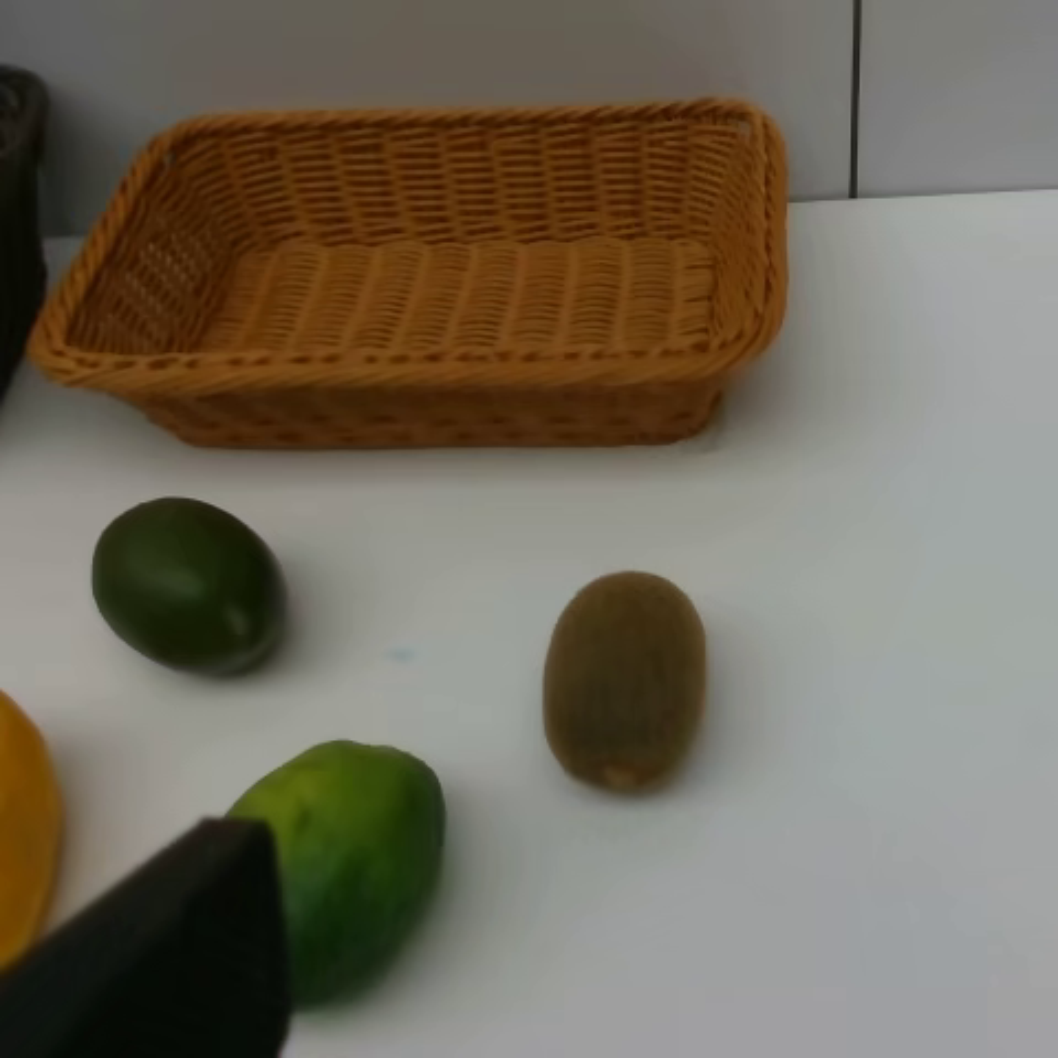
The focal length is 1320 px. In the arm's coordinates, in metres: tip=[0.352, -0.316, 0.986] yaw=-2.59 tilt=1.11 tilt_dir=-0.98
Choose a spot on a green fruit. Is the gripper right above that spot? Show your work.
Green fruit: at (355, 814)
Spot straight below the gripper: below the image
Error right in the image ~ -0.121 m
Error up in the image ~ 0.135 m
Image right, in the arm's axes = (cos(yaw), sin(yaw)) = (cos(-2.59), sin(-2.59)) = (-0.852, -0.524)
Image up, in the arm's axes = (-sin(yaw), cos(yaw)) = (0.524, -0.852)
Move = error right * image right + error up * image up = -0.121 * (-0.852, -0.524) + 0.135 * (0.524, -0.852) = (0.174, -0.052) m
Target = tip + move = (0.352, -0.316) + (0.174, -0.052) = (0.526, -0.368) m
Length of the move = sqrt(0.174**2 + (-0.052)**2) = 0.182 m
Lined up (within 0.02 m)? 0.182 >= 0.02, so no
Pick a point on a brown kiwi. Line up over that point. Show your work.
Brown kiwi: at (624, 671)
Spot straight below the gripper: below the image
Error right in the image ~ -0.049 m
Error up in the image ~ 0.193 m
Image right, in the arm's axes = (cos(yaw), sin(yaw)) = (cos(-2.59), sin(-2.59)) = (-0.852, -0.524)
Image up, in the arm's axes = (-sin(yaw), cos(yaw)) = (0.524, -0.852)
Move = error right * image right + error up * image up = -0.049 * (-0.852, -0.524) + 0.193 * (0.524, -0.852) = (0.143, -0.139) m
Target = tip + move = (0.352, -0.316) + (0.143, -0.139) = (0.495, -0.455) m
Length of the move = sqrt(0.143**2 + (-0.139)**2) = 0.199 m
Lined up to begin with (within 0.02 m)? 0.199 >= 0.02, so no
